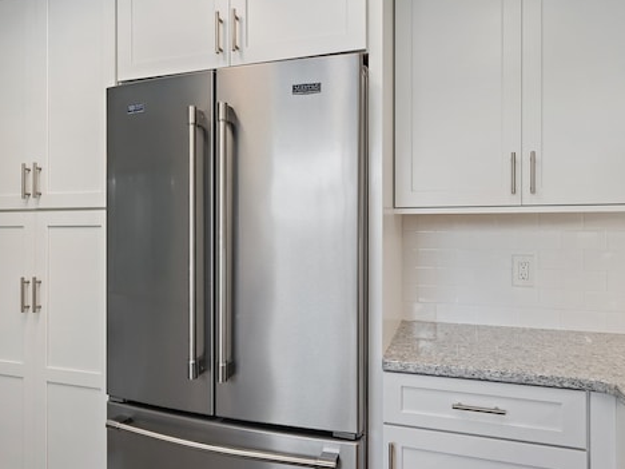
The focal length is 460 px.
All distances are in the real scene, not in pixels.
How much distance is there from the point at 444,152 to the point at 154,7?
1.21 metres

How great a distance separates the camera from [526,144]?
1.61 m

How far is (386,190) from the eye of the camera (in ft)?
5.03

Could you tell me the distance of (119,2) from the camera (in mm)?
1775

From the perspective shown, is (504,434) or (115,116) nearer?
(504,434)

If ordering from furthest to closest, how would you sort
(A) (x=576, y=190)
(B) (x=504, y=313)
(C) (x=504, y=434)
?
(B) (x=504, y=313) → (A) (x=576, y=190) → (C) (x=504, y=434)

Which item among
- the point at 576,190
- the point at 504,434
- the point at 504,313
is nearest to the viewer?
the point at 504,434

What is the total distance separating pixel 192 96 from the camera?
1506 millimetres

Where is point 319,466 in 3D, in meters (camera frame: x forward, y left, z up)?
(1.33, -0.02, -0.69)

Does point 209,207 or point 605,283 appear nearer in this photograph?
point 209,207

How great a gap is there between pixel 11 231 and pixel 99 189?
507mm

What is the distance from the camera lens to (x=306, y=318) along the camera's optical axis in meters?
1.38

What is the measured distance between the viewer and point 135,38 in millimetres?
1748

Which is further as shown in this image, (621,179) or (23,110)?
(23,110)

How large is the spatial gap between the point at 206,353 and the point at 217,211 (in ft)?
1.51

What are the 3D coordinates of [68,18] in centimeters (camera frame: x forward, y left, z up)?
(186, 99, 88)

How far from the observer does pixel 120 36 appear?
177 centimetres

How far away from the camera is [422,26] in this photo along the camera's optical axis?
1.72m

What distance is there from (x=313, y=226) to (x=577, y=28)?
3.74ft

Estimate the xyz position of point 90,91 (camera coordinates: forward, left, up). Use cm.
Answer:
(183, 89, 57)

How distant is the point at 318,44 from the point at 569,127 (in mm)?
897

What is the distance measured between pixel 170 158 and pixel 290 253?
0.53 m

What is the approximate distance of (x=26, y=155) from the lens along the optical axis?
1.93m
